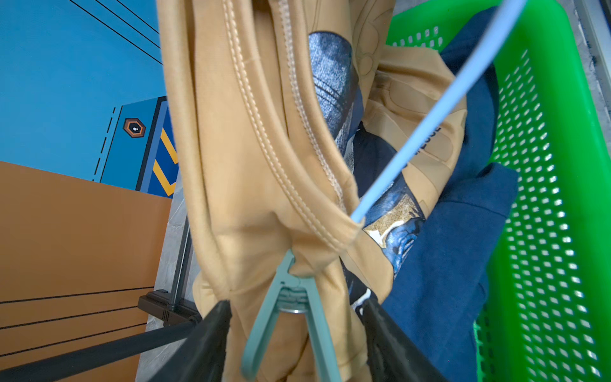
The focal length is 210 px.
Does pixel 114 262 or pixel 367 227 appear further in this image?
pixel 114 262

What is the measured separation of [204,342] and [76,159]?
0.55 metres

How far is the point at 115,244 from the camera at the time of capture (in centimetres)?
45.5

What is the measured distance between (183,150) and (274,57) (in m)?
0.05

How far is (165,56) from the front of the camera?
79mm

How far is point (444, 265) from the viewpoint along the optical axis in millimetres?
142

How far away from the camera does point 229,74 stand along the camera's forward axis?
0.243 feet

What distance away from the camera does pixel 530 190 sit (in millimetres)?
164

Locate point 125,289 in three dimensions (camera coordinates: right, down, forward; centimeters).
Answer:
(-37.7, 20.7, 46.3)

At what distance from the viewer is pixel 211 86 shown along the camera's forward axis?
0.08 meters

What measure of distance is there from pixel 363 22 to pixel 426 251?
0.16 m

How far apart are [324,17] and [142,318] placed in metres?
0.64

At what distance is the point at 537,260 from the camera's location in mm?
163

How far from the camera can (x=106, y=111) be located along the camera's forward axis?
18.22 inches

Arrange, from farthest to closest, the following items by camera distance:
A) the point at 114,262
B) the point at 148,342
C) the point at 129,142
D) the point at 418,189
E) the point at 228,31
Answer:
the point at 129,142, the point at 114,262, the point at 148,342, the point at 418,189, the point at 228,31

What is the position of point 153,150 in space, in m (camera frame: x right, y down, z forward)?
(-0.365, -0.087, 0.537)

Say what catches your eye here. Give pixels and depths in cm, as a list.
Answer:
- green clothespin (287, 294): 9.1 cm

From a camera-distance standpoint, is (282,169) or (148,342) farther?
(148,342)
